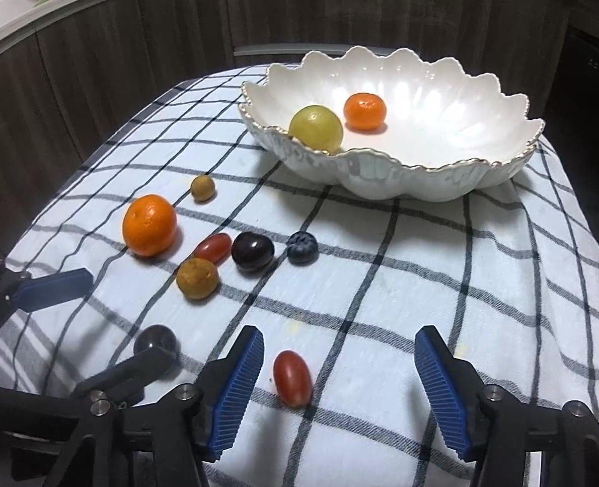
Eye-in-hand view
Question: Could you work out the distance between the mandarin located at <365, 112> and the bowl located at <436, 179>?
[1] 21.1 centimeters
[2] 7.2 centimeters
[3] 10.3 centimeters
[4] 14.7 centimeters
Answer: 4

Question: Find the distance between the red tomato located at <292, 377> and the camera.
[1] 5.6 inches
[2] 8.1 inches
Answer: 1

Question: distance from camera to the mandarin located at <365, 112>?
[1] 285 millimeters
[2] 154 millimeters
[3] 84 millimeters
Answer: 1

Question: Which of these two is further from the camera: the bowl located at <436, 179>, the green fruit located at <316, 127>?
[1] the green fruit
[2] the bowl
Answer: 1

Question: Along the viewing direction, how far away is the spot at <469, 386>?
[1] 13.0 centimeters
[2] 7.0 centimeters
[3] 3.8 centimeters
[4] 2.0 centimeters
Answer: 2

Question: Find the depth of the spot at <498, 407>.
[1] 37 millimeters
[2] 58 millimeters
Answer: 2

